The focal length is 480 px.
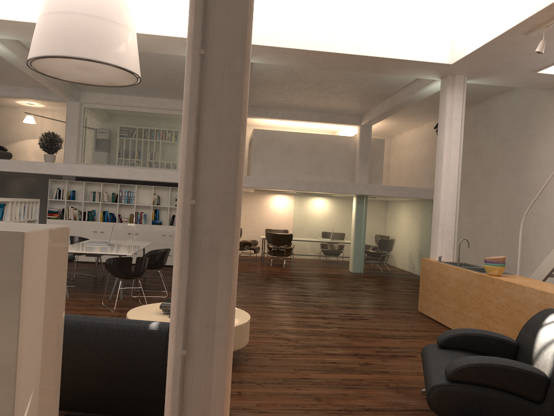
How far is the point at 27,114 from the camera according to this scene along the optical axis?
1874 cm

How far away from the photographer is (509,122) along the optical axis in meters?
11.9

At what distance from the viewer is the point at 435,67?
9475mm

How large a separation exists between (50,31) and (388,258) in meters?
12.6

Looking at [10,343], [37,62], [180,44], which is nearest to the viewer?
[10,343]

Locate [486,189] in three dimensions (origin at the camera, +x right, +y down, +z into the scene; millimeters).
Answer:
(5586, -497, 12785)

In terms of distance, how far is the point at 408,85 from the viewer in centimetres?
1208

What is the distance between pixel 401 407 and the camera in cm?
515

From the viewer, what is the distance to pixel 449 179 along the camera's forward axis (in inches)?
388

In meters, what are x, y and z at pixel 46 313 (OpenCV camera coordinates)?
(-1.01, 0.46, 2.10)

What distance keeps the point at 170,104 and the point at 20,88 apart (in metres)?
4.61

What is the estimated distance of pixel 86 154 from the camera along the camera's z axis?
1537 cm

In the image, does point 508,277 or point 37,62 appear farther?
point 508,277

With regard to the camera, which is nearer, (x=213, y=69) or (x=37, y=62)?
(x=213, y=69)

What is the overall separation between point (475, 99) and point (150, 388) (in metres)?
12.2

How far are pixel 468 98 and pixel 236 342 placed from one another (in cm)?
1018

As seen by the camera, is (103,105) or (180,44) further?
(103,105)

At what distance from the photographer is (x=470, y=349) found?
5.30m

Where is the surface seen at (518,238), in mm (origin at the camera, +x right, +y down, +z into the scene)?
(5683, 721, 11312)

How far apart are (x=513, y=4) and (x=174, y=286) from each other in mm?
6924

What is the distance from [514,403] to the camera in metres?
4.12

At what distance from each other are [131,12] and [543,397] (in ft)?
20.4

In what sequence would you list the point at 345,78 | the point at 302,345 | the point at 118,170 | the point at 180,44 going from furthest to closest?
the point at 118,170 → the point at 345,78 → the point at 180,44 → the point at 302,345
